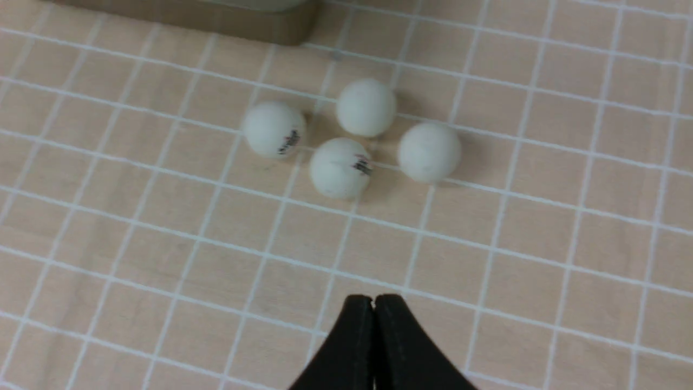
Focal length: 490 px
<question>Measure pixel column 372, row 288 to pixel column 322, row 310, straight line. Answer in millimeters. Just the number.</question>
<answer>35</answer>
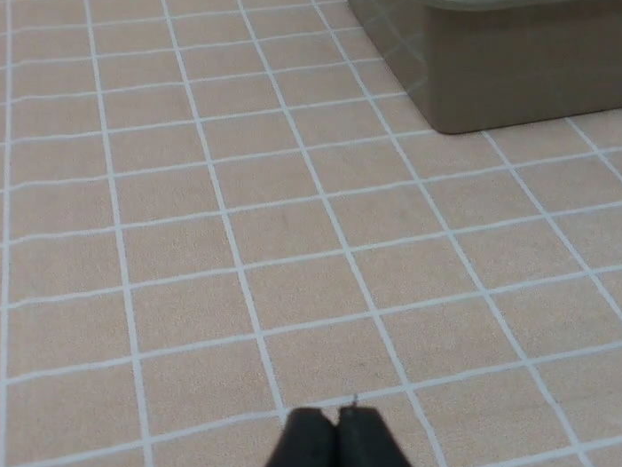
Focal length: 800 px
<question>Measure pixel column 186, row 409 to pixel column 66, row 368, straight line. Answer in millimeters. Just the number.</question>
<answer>49</answer>
